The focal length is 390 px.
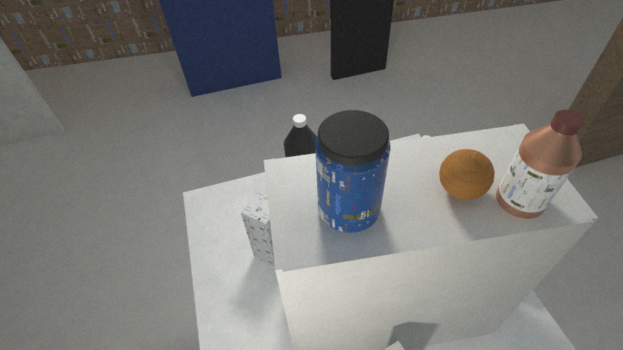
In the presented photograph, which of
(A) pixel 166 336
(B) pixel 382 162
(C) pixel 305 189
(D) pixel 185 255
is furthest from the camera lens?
(D) pixel 185 255

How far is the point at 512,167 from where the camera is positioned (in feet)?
1.658

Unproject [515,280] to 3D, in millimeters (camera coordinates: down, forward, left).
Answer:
(177, 644, -341)

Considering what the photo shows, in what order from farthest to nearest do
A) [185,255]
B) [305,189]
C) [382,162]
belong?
[185,255], [305,189], [382,162]

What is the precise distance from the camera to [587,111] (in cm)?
192.4

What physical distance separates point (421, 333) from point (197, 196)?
0.720 metres

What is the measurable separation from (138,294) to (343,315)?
4.941ft

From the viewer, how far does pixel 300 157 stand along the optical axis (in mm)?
626

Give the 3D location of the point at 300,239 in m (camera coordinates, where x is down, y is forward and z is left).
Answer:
(0.088, 0.524, 0.016)

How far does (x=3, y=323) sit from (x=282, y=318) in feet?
5.315

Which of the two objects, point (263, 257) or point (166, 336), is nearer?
point (263, 257)

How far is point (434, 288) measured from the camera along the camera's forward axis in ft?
2.015

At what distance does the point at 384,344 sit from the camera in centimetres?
79.6

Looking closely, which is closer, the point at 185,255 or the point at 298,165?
the point at 298,165

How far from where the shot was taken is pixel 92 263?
1940 millimetres

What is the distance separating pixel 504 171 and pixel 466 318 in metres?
0.327

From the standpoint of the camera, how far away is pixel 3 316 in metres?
1.778

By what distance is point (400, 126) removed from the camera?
251.5 centimetres

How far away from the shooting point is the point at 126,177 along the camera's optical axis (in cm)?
231.7

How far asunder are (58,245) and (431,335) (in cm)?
199.4

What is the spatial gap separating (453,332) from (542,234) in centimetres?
37.1

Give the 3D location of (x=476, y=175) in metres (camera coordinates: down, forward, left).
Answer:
(0.000, 0.510, -0.218)
